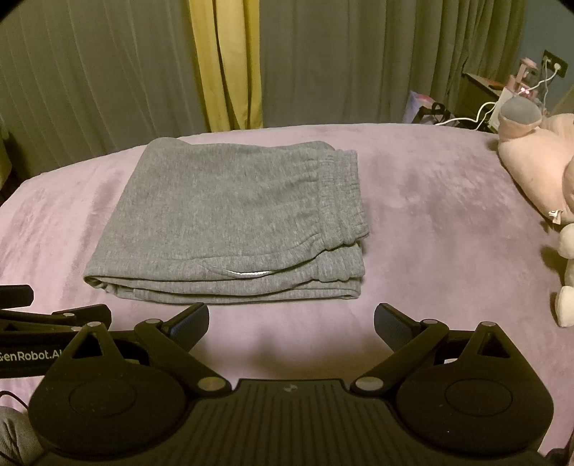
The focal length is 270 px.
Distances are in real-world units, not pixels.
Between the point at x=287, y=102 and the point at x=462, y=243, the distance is 102.2 centimeters.
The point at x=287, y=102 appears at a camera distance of 108.7 centimeters.
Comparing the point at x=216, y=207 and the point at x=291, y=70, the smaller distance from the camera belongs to the point at x=216, y=207.
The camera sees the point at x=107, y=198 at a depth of 39.9 centimeters.
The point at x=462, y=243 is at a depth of 33.9 centimeters.
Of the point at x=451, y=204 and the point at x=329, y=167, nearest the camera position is the point at x=329, y=167.
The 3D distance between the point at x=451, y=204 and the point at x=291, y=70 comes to 93.1 centimeters.
